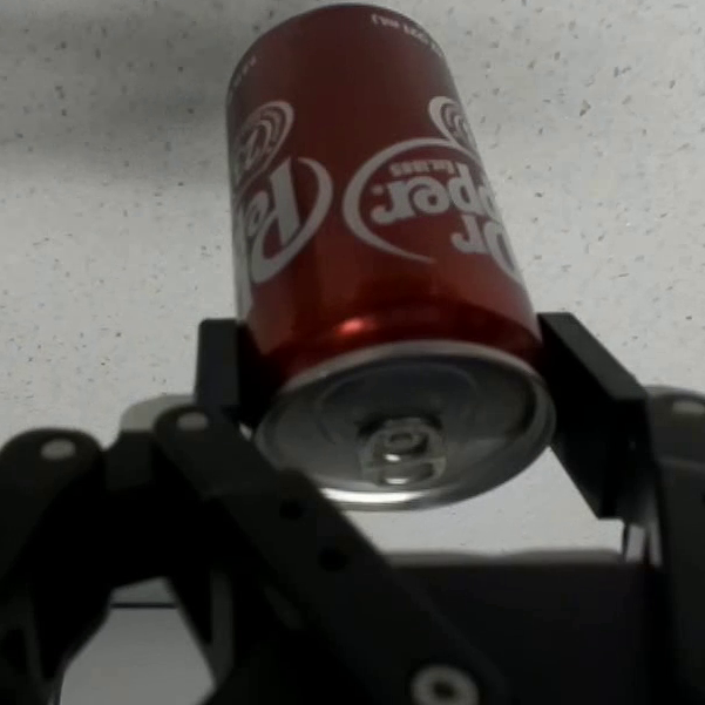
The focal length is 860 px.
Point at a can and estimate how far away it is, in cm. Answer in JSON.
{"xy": [387, 313], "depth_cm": 14.1}
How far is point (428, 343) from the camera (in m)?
0.139
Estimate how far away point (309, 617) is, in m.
0.077
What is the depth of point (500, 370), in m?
0.143
